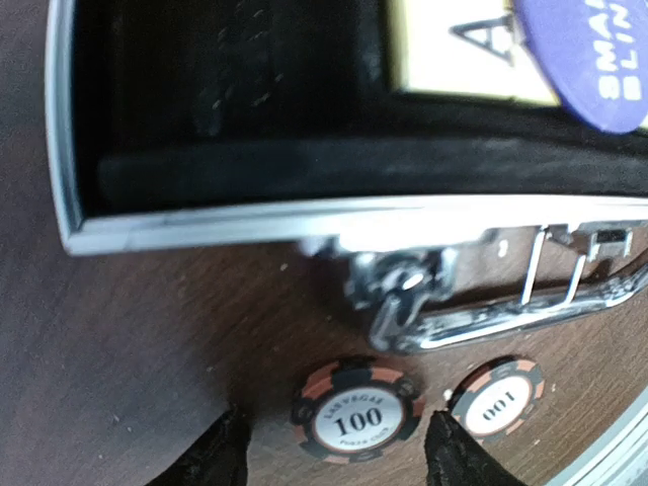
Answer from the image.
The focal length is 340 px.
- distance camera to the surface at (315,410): 3.5 inches
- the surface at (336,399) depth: 3.5 inches
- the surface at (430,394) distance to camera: 3.9 inches
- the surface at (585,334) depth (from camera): 4.1 inches
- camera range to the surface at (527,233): 3.4 inches
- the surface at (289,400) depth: 3.7 inches
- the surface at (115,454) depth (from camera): 3.7 inches
